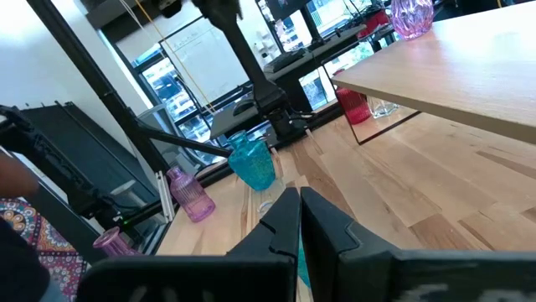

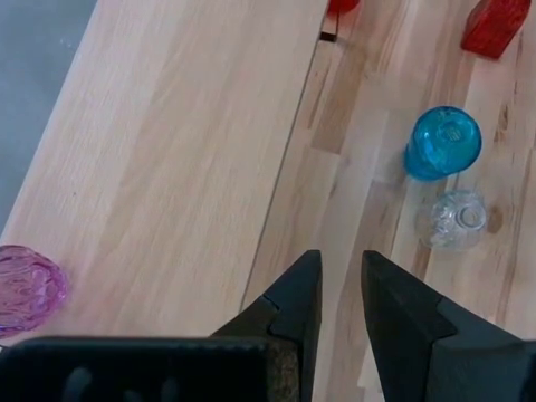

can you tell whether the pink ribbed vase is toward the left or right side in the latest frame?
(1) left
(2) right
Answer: 1
